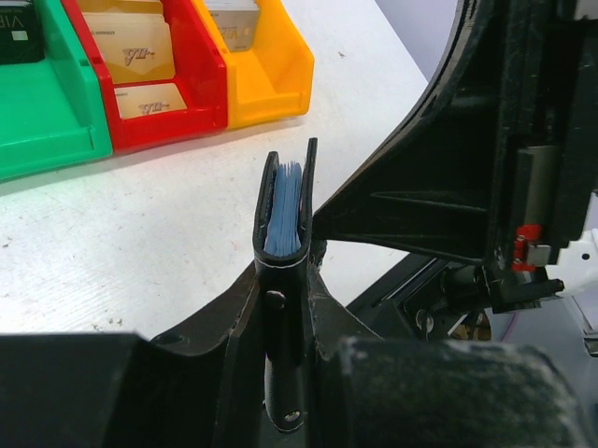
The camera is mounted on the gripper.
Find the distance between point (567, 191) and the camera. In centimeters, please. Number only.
11.7

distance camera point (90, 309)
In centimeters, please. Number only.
30.6

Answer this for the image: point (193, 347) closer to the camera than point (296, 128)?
yes

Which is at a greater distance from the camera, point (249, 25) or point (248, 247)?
point (249, 25)

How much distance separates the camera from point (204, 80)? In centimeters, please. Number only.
38.3

